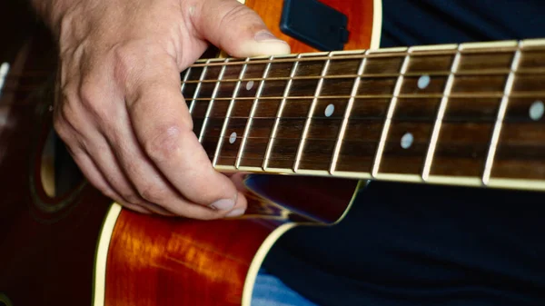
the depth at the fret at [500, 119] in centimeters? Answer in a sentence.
The depth is 29.5 centimetres.
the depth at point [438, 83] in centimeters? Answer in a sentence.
The depth is 31.5 centimetres.
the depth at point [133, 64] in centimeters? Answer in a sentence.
The depth is 41.7 centimetres.
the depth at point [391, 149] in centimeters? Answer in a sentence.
The depth is 31.9 centimetres.
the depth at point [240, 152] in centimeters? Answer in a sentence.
The depth is 38.2 centimetres.
